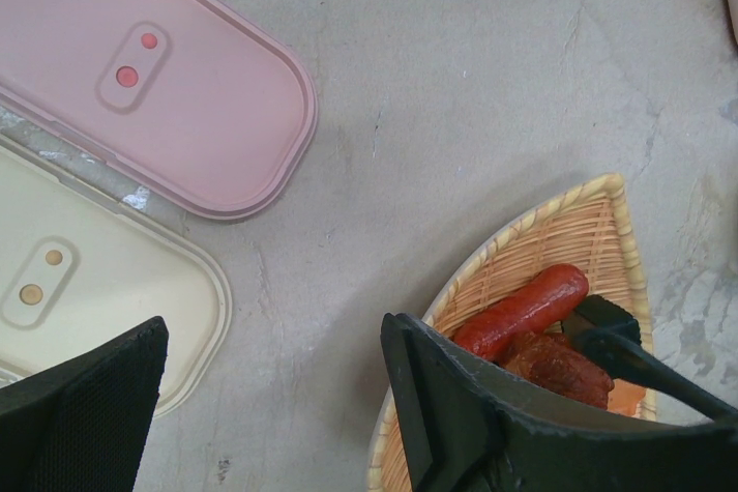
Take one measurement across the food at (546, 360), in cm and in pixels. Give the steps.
True size ≈ 6.1 cm
Opposite edges: (510, 345), (612, 388)
Size in pixels = √((612 − 510)² + (388 − 345)²) = 111 px
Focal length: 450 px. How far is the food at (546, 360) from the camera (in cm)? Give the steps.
Depth = focal length × true size ÷ size in pixels = 450 × 6.1 ÷ 111 = 24.7 cm
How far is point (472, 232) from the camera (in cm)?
28.0
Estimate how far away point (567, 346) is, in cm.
25.6
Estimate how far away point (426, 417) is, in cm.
10.7
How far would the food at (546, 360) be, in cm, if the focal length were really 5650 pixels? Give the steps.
Depth = focal length × true size ÷ size in pixels = 5650 × 6.1 ÷ 111 = 310.5 cm
